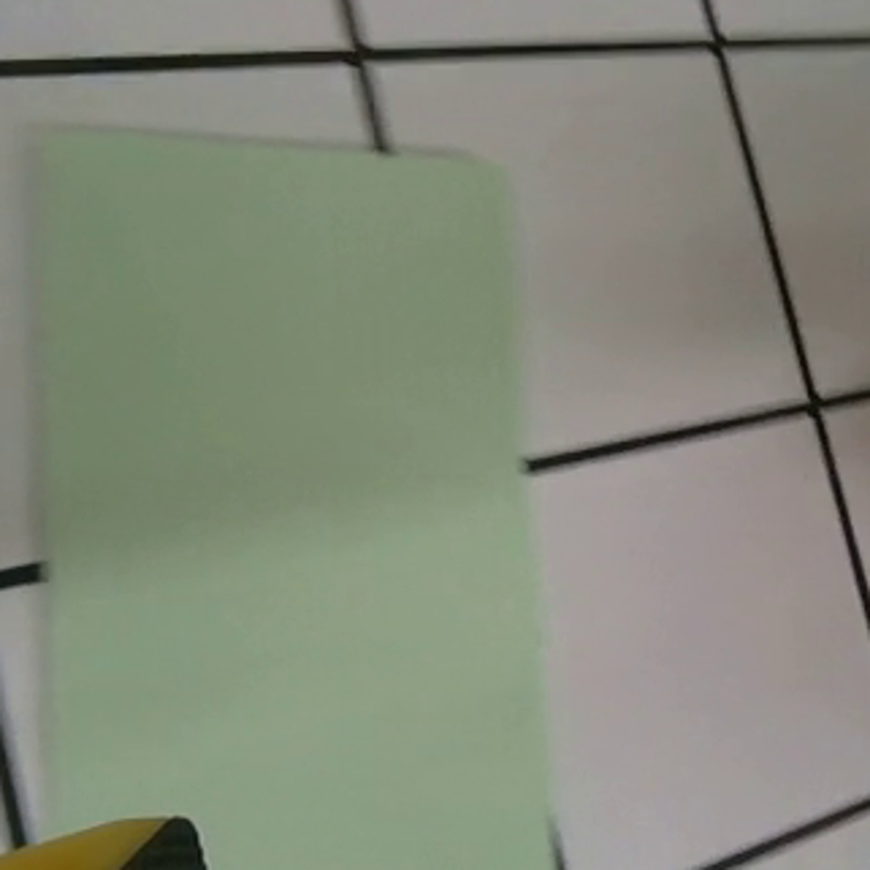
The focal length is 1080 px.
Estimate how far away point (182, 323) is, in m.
0.218
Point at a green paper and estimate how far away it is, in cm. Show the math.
Location: (296, 643)
Edge pixels: (50, 636), (534, 601)
Span in pixels = sqrt((534 - 50)^2 + (636 - 601)^2) = 485 px
Real span ≈ 9.8 cm
Distance = focal length * real span / span in pixels = 1080 * 9.8 / 485 = 21.8 cm
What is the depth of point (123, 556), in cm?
20.7
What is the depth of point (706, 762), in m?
0.250
